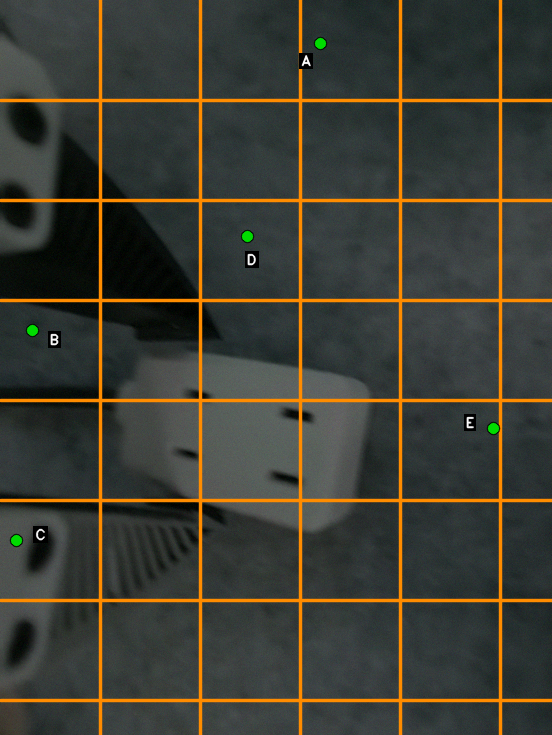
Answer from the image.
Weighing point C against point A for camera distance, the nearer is point C.
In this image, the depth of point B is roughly 14.7 centimetres.
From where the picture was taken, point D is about 13.2 centimetres away.
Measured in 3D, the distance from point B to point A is 10.8 centimetres.
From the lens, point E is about 10.8 centimetres away.
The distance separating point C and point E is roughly 8.9 centimetres.
